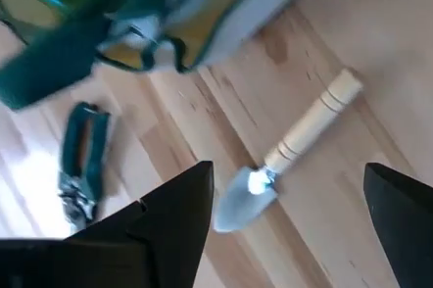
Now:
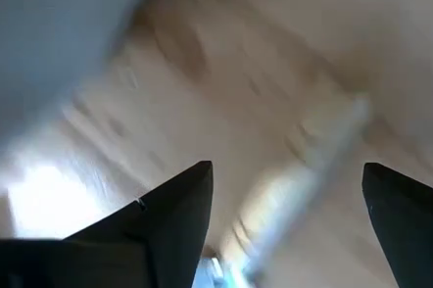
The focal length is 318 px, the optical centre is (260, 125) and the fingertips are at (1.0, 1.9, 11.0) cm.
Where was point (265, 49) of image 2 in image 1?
[318, 56]
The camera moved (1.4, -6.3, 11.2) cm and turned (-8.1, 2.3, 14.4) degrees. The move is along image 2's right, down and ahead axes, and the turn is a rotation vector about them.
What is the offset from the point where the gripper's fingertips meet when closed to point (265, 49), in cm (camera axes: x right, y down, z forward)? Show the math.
In image 1: (318, 56)
Lens distortion: small
Corrected for the turn = (318, 56) rotated by (8.1, -2.3, -14.4) degrees = (282, -3)
Disparity in y = -3 - 49 = -52 px
Pixels from centre = -3 - 125 = -128 px
Depth = (focal length * move down - pixels from centre * move ahead) / disparity = (318 * (-6.3) - (-128) * 11.2) / (-52) = (-2003.4 - (-1433.6)) / (-52) = -569.8 / (-52) = 11.0 cm
Right of the camera = (x - centre x) * depth / focal length = (265 - 260) * 11.0 / 318 = 0.2 cm
Down from the camera = (y - centre y) * depth / focal length = (49 - 125) * 11.0 / 318 = -2.6 cm
Offset = (right, down, depth) - fingertips = (0.2, -2.6, 11.0) - (1.0, 1.9, 11.0) = (-0.8, -4.5, 0.0) cm
Between the fingers? no
